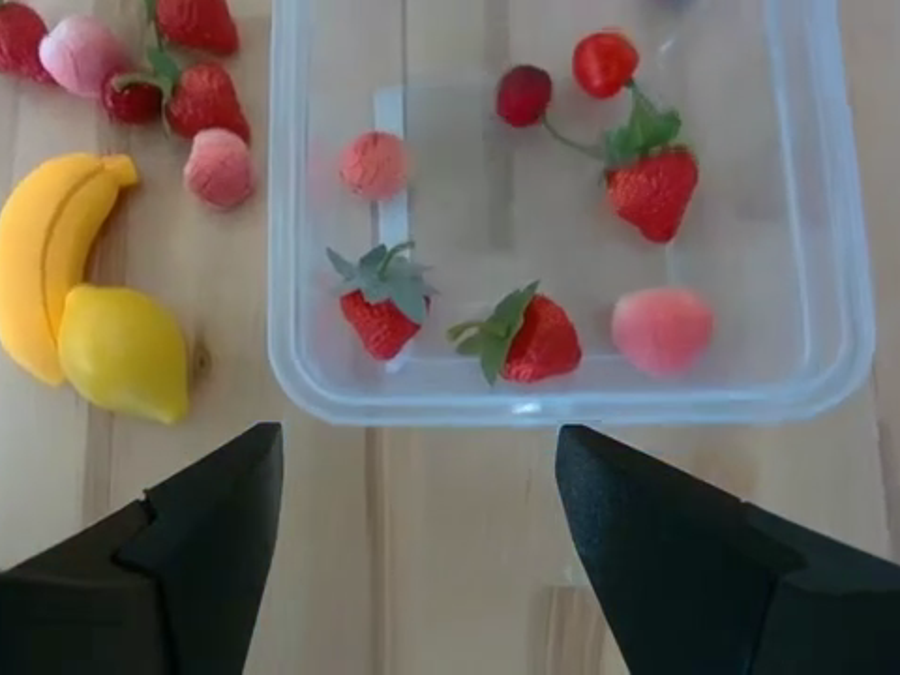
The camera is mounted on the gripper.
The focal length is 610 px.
Query: Any idea how wide the lemon is? No need to be exact.
Result: 2 inches
Query: Let me know the depth of the yellow banana. No need to be exact.
Result: 9 inches
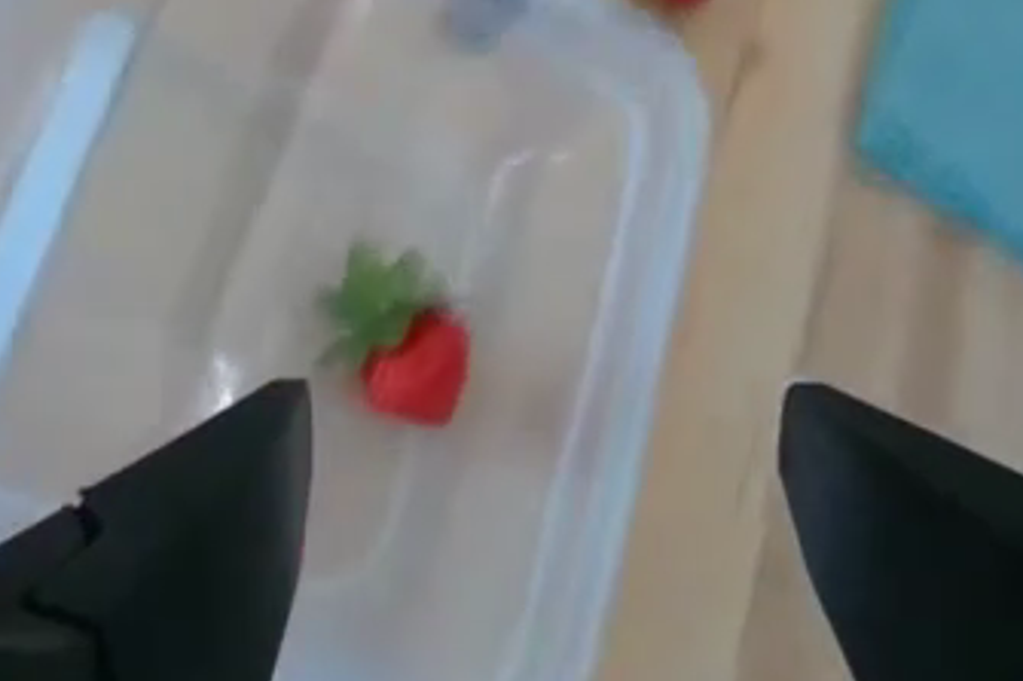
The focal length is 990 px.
Query: Any idea how wide the red strawberry is? No need to be exact.
Result: 1 inch
Query: Let me know the depth of the red strawberry. No need to be exact.
Result: 9 inches
